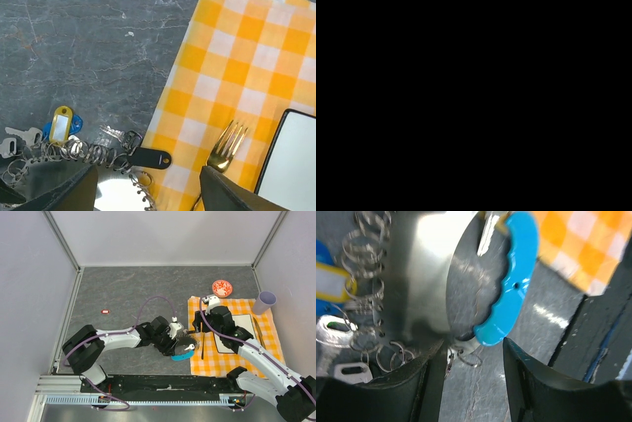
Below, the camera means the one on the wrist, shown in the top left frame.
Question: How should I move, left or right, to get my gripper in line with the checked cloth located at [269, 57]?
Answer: right

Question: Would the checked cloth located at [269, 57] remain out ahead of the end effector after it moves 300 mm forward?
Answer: No.

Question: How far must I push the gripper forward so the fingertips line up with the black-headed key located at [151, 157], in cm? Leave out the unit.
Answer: 8

